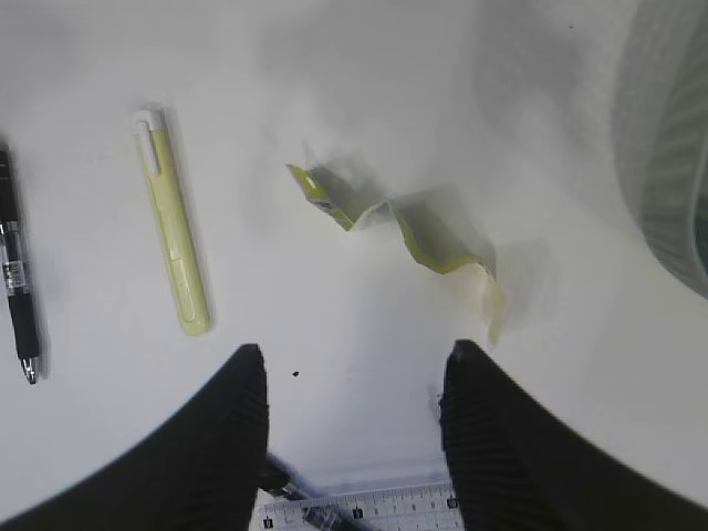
Question: Which direction would be a mistaken instruction for sliding from the ruler located at x=365, y=508 over to the pale yellow pen-shaped knife located at x=172, y=233 in this image, right or left?
Answer: right

Question: If a tracker's offset is estimated x minus true x (rightward positive), and it put the estimate on the ruler located at x=365, y=508 when the truth was the pale yellow pen-shaped knife located at x=172, y=233, is the offset positive or negative?
Answer: positive

